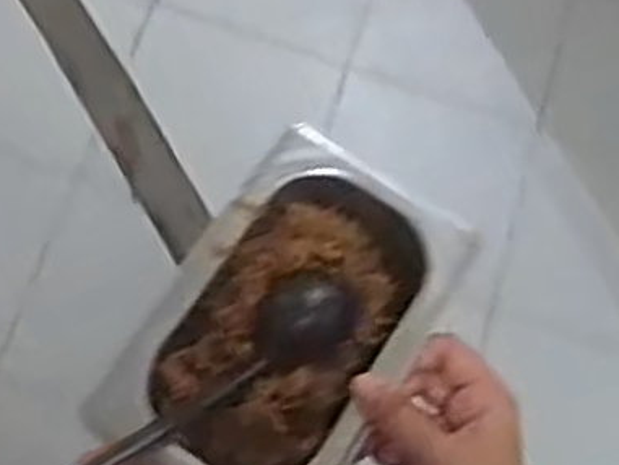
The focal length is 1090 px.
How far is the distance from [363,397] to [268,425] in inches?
1.91

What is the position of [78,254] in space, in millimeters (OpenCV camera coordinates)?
(-293, 29, 1412)

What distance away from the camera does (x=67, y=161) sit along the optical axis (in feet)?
4.908

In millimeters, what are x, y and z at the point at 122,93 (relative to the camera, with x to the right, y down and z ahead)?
(-265, -197, 1584)

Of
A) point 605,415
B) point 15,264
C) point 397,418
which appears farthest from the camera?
point 605,415

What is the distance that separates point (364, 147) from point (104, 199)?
1.282 ft

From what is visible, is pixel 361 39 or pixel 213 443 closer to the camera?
pixel 213 443

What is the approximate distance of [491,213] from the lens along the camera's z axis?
1.583 metres

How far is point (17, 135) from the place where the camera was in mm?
1523

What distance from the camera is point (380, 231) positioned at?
537mm

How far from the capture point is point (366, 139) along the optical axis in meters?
1.615

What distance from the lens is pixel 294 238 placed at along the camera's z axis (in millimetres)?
533

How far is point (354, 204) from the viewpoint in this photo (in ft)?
1.762

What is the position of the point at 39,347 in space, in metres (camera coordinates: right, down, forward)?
(-0.319, 0.137, 1.312)

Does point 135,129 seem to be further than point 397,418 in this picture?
Yes

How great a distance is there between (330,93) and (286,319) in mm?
1125

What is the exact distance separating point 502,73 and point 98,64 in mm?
578

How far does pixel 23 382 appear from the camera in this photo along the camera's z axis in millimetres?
1286

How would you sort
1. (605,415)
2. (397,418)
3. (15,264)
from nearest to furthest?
(397,418) → (15,264) → (605,415)

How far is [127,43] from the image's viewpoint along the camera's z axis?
161.2cm

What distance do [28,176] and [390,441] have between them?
110.1 centimetres

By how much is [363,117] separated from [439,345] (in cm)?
113.7
